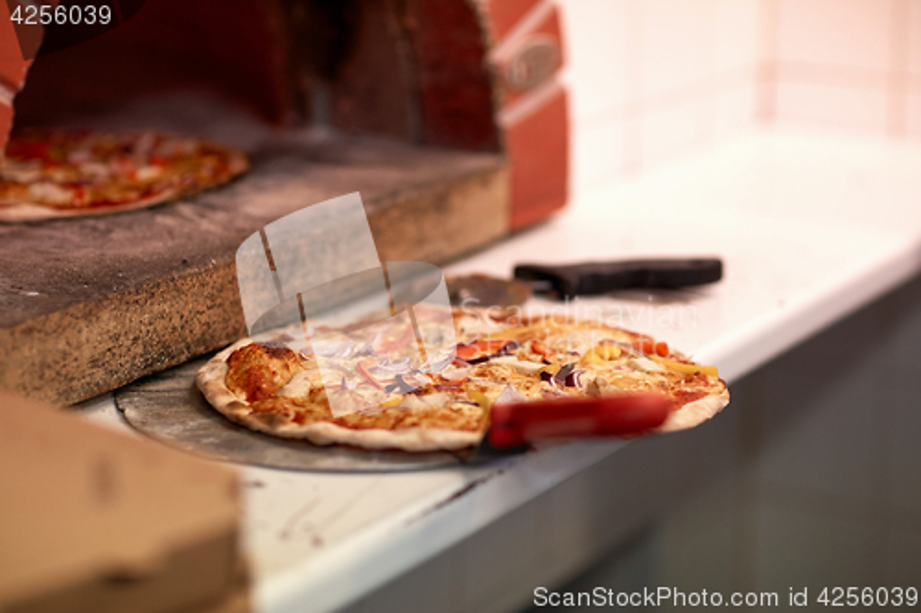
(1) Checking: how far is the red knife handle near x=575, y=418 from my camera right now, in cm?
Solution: 68.8 cm
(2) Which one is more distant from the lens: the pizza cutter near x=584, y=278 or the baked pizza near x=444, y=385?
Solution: the pizza cutter
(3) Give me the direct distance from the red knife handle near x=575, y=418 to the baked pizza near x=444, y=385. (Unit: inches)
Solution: 4.9 in
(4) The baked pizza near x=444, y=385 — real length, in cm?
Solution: 30.9 cm
